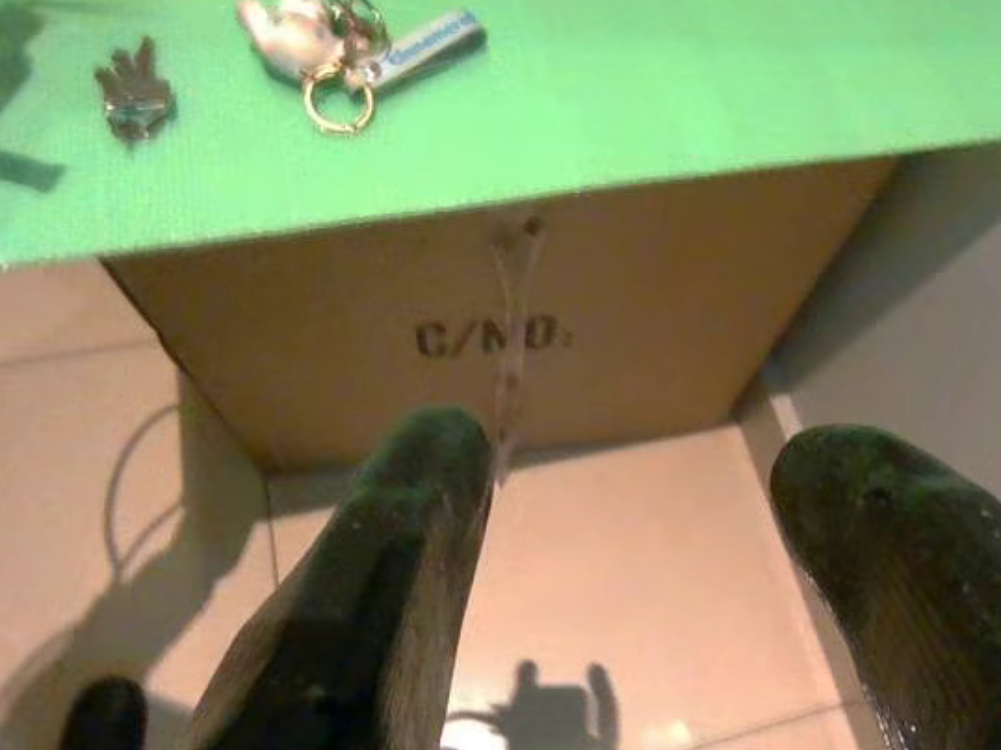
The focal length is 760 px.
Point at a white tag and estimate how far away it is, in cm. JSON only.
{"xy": [454, 32], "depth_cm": 32.3}
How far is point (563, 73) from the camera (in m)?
0.33
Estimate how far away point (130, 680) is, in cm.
64.5
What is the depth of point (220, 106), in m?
0.31
